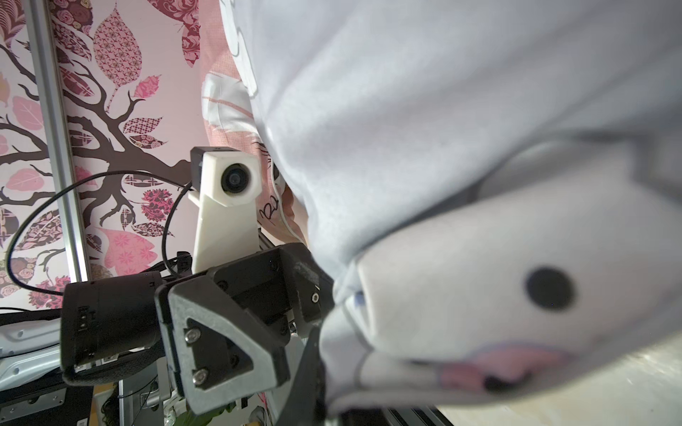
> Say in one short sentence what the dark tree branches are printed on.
The dark tree branches are printed on the pink patterned wall covering.
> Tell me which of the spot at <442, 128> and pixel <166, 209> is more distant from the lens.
pixel <166, 209>
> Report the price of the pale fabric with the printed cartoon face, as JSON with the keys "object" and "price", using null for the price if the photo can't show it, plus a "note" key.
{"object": "pale fabric with a printed cartoon face", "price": null, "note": "The price can't be told from the photo."}
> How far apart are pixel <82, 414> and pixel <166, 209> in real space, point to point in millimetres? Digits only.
599
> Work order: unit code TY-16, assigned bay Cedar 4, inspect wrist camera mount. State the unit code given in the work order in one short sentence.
The unit code in the work order is TY-16.
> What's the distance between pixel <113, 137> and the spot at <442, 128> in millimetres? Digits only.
806
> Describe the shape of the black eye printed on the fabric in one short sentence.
The printed black eye is round.
